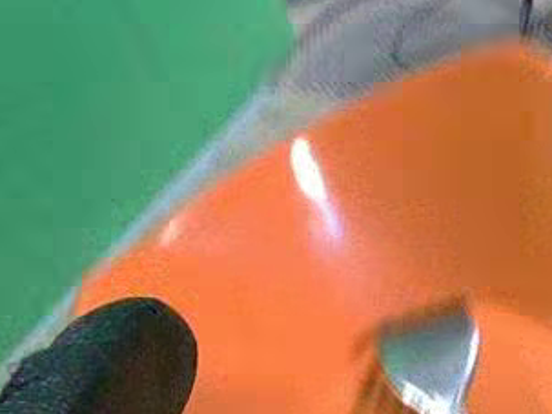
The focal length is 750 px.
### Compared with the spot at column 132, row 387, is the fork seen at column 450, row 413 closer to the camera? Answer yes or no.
No.

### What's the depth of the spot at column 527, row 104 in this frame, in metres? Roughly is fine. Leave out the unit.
0.21

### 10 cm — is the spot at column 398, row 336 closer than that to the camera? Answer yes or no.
No.

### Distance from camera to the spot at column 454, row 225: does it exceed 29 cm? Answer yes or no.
No.

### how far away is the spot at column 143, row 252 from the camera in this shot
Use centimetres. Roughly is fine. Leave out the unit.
22

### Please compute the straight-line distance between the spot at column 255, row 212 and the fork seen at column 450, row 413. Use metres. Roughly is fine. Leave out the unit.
0.08

